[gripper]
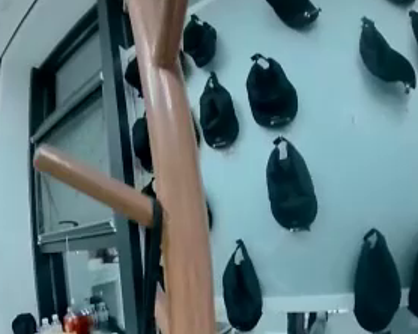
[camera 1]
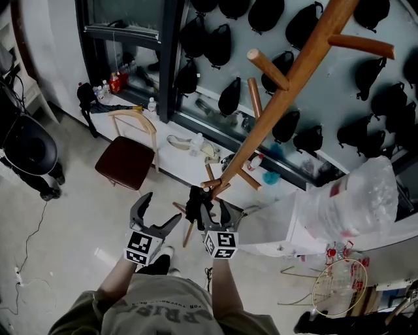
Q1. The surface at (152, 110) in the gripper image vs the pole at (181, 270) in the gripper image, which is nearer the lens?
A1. pole at (181, 270) in the gripper image

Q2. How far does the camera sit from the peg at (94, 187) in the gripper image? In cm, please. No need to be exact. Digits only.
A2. 12

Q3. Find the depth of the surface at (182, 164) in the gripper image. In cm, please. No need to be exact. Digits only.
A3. 14

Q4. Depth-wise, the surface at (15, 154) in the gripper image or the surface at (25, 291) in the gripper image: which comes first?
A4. surface at (25, 291) in the gripper image

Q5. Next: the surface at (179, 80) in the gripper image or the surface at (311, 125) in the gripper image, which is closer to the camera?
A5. surface at (179, 80) in the gripper image

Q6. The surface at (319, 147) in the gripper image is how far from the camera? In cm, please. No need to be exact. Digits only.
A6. 73

